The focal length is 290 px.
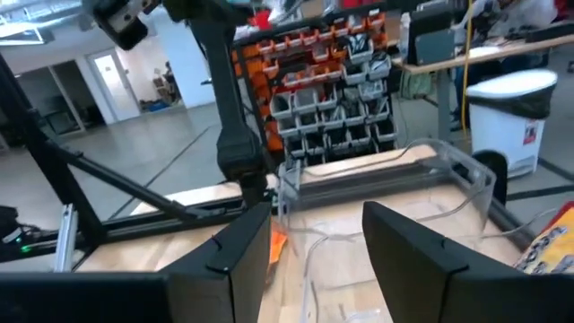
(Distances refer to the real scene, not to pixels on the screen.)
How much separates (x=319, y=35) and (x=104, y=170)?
1.627 m

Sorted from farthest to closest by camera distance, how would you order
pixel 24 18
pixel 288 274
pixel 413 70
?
pixel 24 18
pixel 413 70
pixel 288 274

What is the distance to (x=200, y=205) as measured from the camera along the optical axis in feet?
2.000

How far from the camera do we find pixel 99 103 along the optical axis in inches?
198.22

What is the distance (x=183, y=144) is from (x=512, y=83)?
3699 millimetres

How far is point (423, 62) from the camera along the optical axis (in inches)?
70.45

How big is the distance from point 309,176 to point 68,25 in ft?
18.952

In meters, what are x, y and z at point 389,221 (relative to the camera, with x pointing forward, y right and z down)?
(0.085, 0.030, 0.018)

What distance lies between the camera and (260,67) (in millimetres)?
2166

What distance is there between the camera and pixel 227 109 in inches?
19.22

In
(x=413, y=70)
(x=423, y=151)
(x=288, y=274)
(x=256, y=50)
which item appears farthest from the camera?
(x=256, y=50)

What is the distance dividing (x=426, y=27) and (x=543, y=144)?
125.4 centimetres

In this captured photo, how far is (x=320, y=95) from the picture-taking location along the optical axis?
80.08 inches

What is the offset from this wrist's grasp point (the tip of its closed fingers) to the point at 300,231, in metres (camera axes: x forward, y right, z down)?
(0.379, 0.009, 0.100)

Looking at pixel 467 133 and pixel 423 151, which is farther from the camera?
pixel 467 133

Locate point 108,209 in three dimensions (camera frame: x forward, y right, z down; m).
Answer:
(2.696, -1.690, 0.448)

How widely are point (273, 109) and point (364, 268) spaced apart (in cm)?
183.0

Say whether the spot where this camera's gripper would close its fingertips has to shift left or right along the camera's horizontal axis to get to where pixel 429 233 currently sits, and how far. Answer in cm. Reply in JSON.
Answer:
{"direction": "right", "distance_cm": 2.6}

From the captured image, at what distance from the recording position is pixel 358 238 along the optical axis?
44.0cm

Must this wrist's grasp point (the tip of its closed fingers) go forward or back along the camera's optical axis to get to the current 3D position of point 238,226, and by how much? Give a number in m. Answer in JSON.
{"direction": "back", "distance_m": 0.028}

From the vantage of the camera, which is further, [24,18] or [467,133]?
[24,18]

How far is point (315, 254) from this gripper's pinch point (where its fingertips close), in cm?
34.5

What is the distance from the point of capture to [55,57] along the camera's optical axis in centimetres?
474.3

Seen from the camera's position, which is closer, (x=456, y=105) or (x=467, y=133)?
(x=467, y=133)

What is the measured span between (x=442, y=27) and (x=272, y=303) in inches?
74.32

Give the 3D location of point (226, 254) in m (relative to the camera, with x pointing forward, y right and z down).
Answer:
(0.065, -0.014, 0.021)

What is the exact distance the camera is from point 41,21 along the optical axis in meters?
4.461
